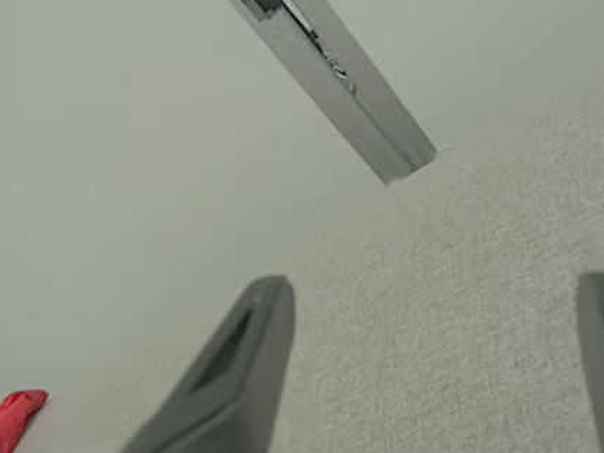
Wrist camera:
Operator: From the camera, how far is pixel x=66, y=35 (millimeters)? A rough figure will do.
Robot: 791 mm
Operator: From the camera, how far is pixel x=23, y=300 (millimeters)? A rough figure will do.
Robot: 999 mm
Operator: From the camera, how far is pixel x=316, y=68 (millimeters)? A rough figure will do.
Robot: 767 mm
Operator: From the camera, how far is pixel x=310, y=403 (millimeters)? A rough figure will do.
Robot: 342 mm
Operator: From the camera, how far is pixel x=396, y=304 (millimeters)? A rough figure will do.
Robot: 356 mm
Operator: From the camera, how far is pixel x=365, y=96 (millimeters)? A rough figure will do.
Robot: 778 mm
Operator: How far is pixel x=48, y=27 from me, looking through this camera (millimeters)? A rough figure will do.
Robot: 789 mm
